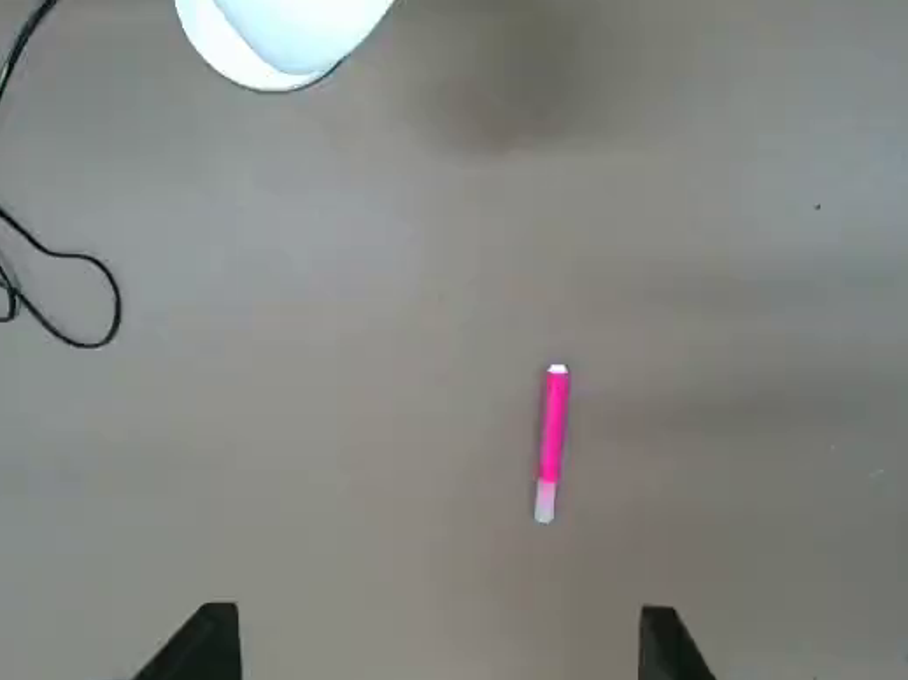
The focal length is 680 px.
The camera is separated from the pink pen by 0.546 meters.
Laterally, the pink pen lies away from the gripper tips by 0.063 meters to the right.
